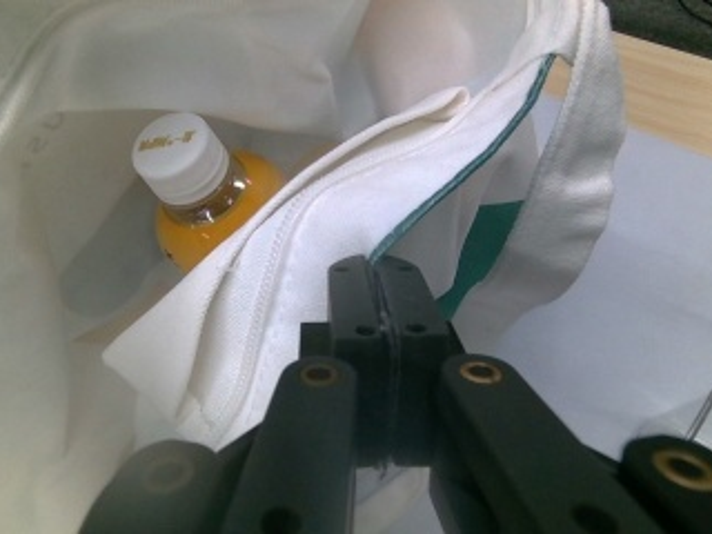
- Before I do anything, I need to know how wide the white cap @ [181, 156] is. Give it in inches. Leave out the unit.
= 1.1
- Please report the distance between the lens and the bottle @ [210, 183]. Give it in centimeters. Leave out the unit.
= 17.1
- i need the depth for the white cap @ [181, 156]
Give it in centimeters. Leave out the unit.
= 16.2
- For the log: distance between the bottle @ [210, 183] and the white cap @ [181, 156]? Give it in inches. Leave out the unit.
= 0.6
